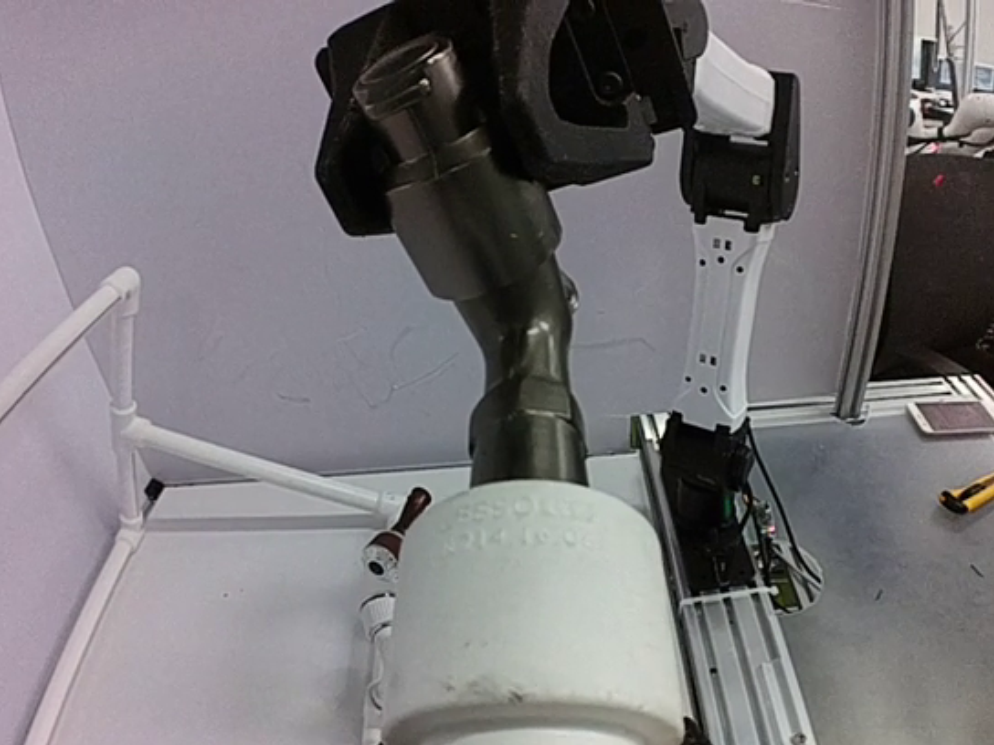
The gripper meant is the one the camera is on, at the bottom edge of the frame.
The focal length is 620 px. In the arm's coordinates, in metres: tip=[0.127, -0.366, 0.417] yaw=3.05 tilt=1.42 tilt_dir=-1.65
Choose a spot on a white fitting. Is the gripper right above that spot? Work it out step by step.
White fitting: at (530, 621)
Where the gripper would land: (552, 742)
Offset right in the picture ≈ 0.001 m
Offset up in the picture ≈ -0.005 m (as if seen from straight overhead; perspective puts the point's pixel above the landing spot)
Picture right, in the arm's axes = (cos(yaw), sin(yaw)) = (cos(3.05), sin(3.05)) = (-0.996, 0.091)
Picture up, in the arm's axes = (-sin(yaw), cos(yaw)) = (-0.091, -0.996)
Move = offset right × picture right + offset up × picture up = 0.001 × (-0.996, 0.091) + (-0.005) × (-0.091, -0.996) = (-0.001, 0.005) m
Goal = tip + move = (0.127, -0.366) + (-0.001, 0.005) = (0.126, -0.361) m
Distance to move = √((-0.001)² + 0.005²) = 0.005 m
Lined up (within 0.02 m)? 0.005 < 0.02, so yes
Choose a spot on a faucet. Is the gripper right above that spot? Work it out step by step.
Faucet: at (512, 311)
Where the gripper would land: (552, 742)
Offset right in the picture ≈ -0.002 m
Offset up in the picture ≈ 0.057 m
Picture right, in the arm's axes = (cos(yaw), sin(yaw)) = (cos(3.05), sin(3.05)) = (-0.996, 0.091)
Picture up, in the arm's axes = (-sin(yaw), cos(yaw)) = (-0.091, -0.996)
Move = offset right × picture right + offset up × picture up = -0.002 × (-0.996, 0.091) + 0.057 × (-0.091, -0.996) = (-0.003, -0.057) m
Goal = tip + move = (0.127, -0.366) + (-0.003, -0.057) = (0.124, -0.423) m
Distance to move = √((-0.003)² + (-0.057)²) = 0.057 m
Lined up (within 0.02 m)? 0.057 ≥ 0.02, so no
